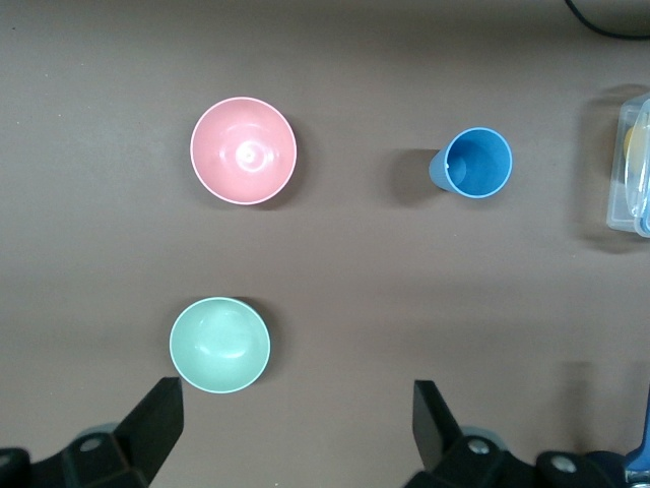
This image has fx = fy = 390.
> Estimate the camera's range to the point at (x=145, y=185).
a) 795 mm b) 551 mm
b
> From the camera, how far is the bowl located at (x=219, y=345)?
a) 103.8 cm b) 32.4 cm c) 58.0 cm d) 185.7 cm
c
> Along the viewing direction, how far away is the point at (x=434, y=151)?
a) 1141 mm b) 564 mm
b
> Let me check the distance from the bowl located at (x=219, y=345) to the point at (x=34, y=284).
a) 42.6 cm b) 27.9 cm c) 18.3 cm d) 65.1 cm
b
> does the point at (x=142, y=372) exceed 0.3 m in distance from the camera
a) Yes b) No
a
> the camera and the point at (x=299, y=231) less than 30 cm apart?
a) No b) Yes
a
